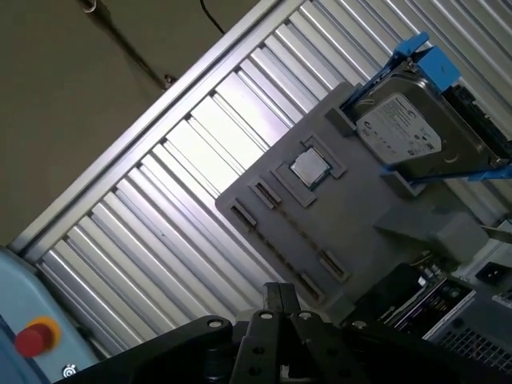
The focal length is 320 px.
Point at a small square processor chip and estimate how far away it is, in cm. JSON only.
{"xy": [308, 167], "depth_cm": 34.5}
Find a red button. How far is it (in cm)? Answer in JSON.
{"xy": [32, 337], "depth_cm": 30.4}
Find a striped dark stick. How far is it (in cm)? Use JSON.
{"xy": [416, 298], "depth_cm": 28.7}
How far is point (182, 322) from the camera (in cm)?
36.4
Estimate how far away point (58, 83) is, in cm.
103.8
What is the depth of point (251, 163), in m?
0.361
